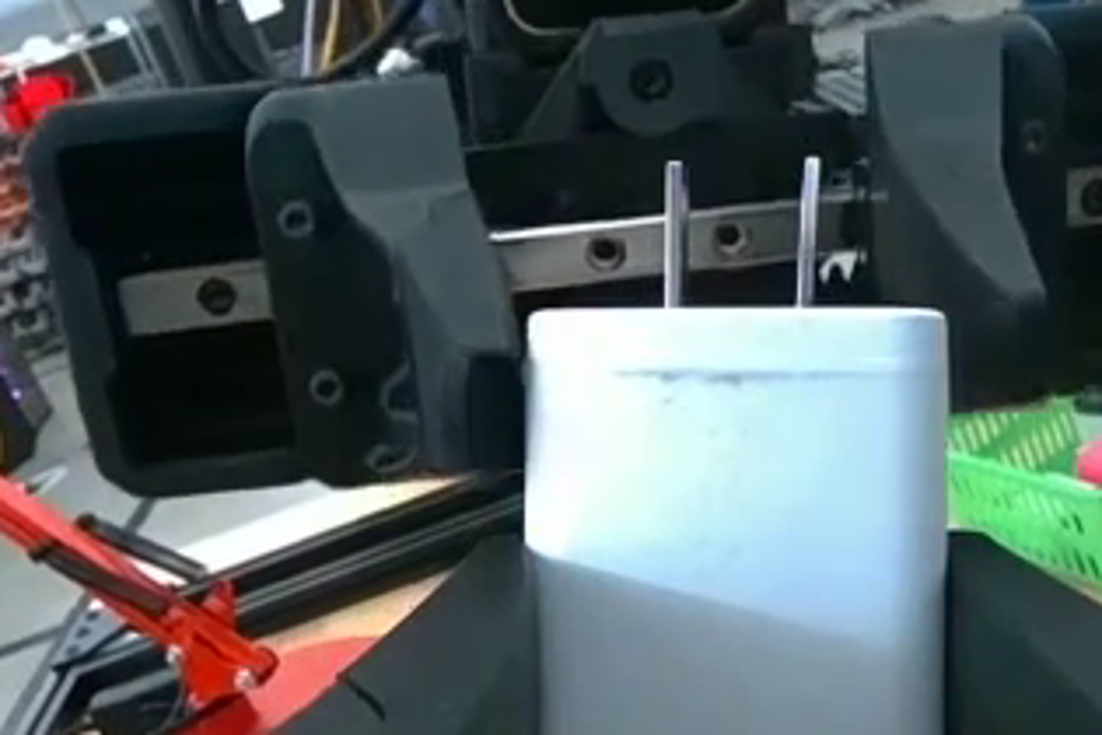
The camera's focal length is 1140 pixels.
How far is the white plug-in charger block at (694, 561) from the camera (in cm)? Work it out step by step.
Real size ≈ 3.5 cm
Edge pixels: (533, 561), (942, 561)
Size in the image = 942 - 533 = 409 px
Distance = focal length × real size / size in the image = 1140 × 3.5 / 409 = 9.8 cm
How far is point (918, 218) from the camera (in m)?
0.135
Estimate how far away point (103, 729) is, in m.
0.515
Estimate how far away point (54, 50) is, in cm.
465.8
